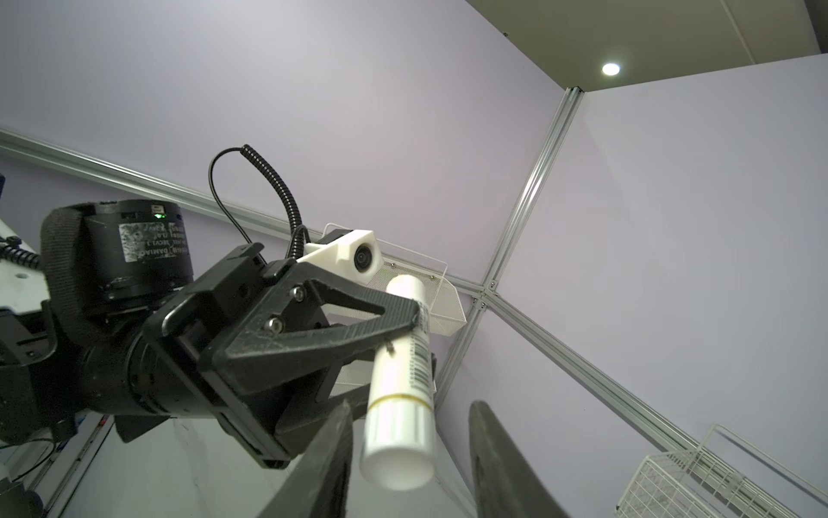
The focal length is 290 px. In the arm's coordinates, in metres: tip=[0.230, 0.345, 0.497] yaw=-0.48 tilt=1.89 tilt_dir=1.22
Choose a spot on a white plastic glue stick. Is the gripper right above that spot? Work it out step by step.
White plastic glue stick: pixel (398, 446)
Going straight down, the gripper lands at: (410, 419)
Offset right in the picture ≈ -0.002 m
Offset up in the picture ≈ -0.008 m
Picture right, in the arm's axes = (cos(yaw), sin(yaw)) = (cos(-0.48), sin(-0.48)) = (0.887, -0.462)
Picture up, in the arm's axes = (-sin(yaw), cos(yaw)) = (0.462, 0.887)
Move = offset right × picture right + offset up × picture up = -0.002 × (0.887, -0.462) + (-0.008) × (0.462, 0.887) = (-0.005, -0.006) m
New position = tip + move = (0.230, 0.345) + (-0.005, -0.006) = (0.225, 0.339) m
Distance to move = √((-0.005)² + (-0.006)²) = 0.008 m
Lined up (within 0.02 m)? 0.008 < 0.02, so yes
